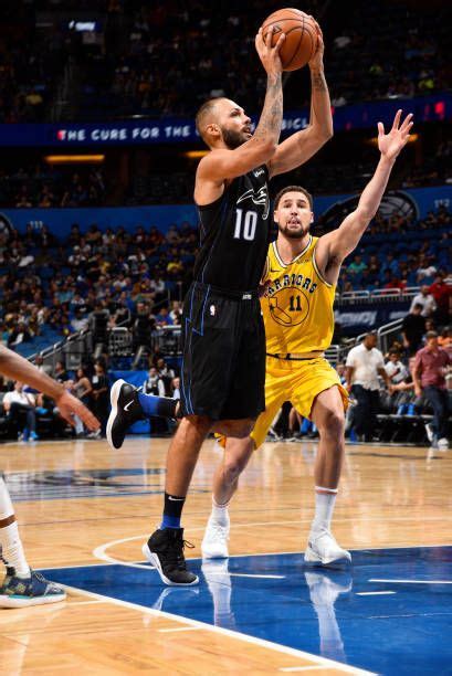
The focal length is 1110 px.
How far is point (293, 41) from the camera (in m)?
5.316
